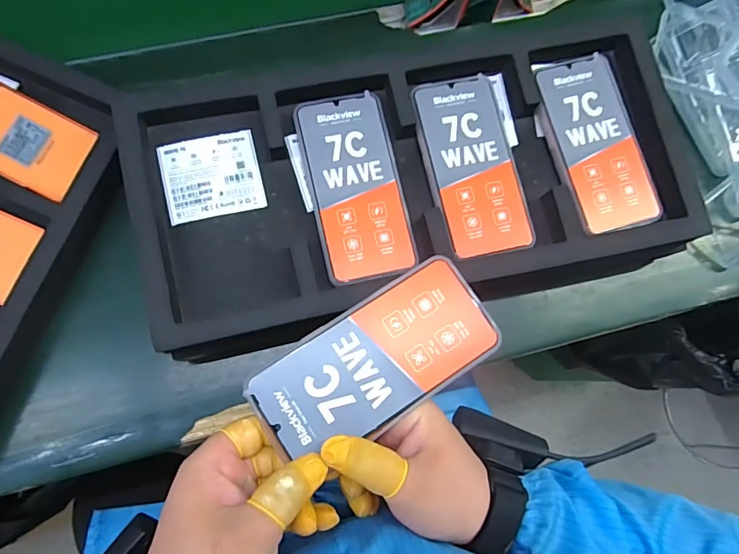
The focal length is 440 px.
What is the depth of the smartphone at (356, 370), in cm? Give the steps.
Edges: (270, 434), (476, 296)
True size parallel to the image plane ≈ 16.6 cm
Apparent size = √((476 - 270)² + (434 - 296)²) = 248 px
Depth = focal length · true size / apparent size = 440 · 16.6 / 248 = 29.5 cm
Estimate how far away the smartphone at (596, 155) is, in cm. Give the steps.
Edges: (561, 62), (622, 230)
True size parallel to the image plane ≈ 16.2 cm
Apparent size = √((622 - 561)² + (230 - 62)²) = 179 px
Depth = focal length · true size / apparent size = 440 · 16.2 / 179 = 39.8 cm
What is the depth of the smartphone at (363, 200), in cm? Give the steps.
Edges: (332, 98), (374, 278)
True size parallel to the image plane ≈ 15.9 cm
Apparent size = √((374 - 332)² + (278 - 98)²) = 185 px
Depth = focal length · true size / apparent size = 440 · 15.9 / 185 = 37.8 cm
